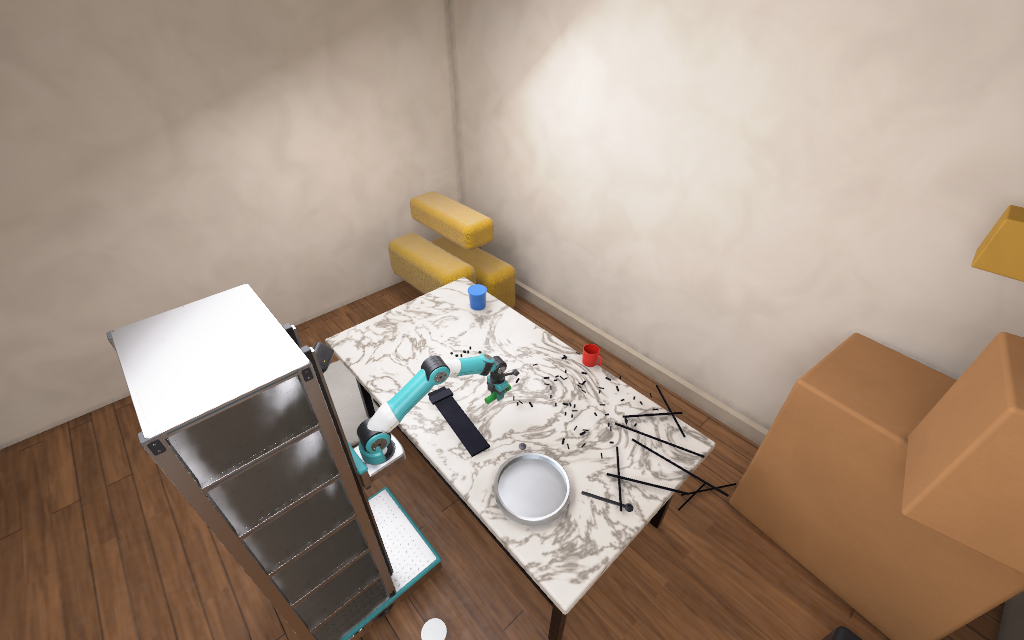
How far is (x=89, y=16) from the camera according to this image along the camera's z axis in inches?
92.52

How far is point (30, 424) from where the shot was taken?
9.831 ft

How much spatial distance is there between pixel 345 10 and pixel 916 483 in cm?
404.0

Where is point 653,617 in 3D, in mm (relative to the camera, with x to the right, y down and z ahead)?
(696, 1463, 2202)

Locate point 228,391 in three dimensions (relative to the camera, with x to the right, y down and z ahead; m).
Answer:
(-0.716, 0.181, 1.131)

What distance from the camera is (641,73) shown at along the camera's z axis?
2.645 metres

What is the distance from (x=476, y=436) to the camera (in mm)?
2111

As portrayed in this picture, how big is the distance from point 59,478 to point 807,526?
4341mm

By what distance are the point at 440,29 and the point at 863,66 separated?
2.990 m

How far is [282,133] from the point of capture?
321.2cm

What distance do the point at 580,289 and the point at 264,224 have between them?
254.7 centimetres

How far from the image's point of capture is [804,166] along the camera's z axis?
222.4cm

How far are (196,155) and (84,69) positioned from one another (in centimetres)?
63.0

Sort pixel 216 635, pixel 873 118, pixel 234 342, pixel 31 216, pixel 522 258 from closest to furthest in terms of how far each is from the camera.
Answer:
pixel 234 342 → pixel 873 118 → pixel 216 635 → pixel 31 216 → pixel 522 258

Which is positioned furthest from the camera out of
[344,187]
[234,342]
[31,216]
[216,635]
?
[344,187]

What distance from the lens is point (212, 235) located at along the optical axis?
321.0 cm

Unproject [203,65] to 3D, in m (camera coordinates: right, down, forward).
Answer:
(-1.893, -1.562, 2.749)

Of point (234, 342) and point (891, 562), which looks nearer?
point (234, 342)

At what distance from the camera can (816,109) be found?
2093 millimetres

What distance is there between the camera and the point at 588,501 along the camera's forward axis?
186.8 cm

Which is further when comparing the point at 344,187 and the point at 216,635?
the point at 344,187

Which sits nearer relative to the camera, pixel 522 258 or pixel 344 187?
pixel 344 187

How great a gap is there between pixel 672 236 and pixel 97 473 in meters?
3.960
